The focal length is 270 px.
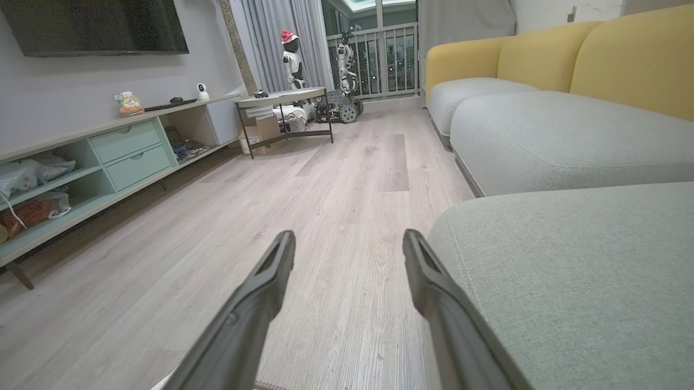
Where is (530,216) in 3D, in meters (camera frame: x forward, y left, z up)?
(0.405, -0.277, -0.032)

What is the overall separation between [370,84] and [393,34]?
0.672 meters

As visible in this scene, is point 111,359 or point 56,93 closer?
point 111,359

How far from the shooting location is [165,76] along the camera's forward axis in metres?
2.089

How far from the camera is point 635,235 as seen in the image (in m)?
0.322

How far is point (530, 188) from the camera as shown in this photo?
2.176 ft

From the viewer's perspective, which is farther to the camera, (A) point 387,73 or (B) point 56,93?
(A) point 387,73

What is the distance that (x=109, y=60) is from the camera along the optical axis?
1682mm

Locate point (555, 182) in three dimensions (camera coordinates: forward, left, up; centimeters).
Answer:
(61.7, -48.1, 3.0)

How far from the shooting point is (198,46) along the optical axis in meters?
2.433

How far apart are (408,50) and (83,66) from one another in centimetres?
326.9

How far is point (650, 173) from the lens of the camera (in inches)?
21.33

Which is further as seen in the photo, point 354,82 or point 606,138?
point 354,82

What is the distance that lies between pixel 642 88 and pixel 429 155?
994mm

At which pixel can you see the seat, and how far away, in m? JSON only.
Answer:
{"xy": [586, 260], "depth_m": 0.303}

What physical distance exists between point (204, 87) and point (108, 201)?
143.9 centimetres

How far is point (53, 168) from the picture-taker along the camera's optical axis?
3.975 ft

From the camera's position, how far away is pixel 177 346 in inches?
27.91
